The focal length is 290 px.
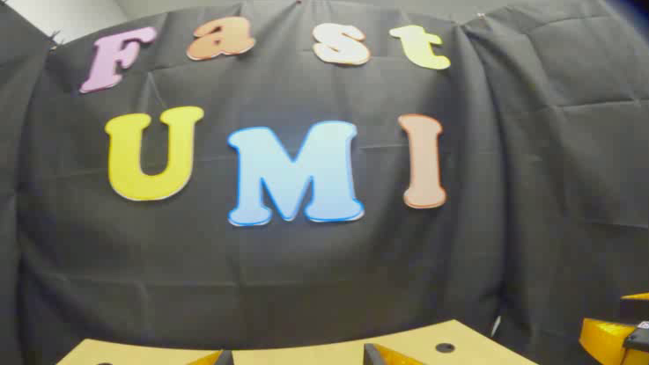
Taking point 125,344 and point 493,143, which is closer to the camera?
point 125,344

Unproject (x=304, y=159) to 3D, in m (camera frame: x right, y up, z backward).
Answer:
(-0.053, 0.071, -0.755)

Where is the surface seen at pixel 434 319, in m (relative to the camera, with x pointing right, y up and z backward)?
(0.370, -0.480, -0.756)

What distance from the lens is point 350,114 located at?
2.628 feet

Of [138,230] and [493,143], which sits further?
[493,143]

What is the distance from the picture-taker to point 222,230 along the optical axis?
0.69 meters

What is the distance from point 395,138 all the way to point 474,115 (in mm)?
347

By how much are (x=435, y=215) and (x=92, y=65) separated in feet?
4.30

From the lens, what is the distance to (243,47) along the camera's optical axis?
30.63 inches

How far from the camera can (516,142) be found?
78.2 centimetres

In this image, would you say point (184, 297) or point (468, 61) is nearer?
point (184, 297)

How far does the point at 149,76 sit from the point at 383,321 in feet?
3.69

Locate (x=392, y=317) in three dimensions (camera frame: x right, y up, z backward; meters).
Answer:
(0.214, -0.445, -0.735)

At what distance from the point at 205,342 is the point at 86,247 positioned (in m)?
0.48

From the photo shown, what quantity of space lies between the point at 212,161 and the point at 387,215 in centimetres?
50.5

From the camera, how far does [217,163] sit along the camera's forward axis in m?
0.71

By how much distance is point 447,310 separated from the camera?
2.521ft

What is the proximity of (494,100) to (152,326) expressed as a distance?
1.42 metres

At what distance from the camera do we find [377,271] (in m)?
0.74

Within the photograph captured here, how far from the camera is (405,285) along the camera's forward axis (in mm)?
757

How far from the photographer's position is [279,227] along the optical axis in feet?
2.36
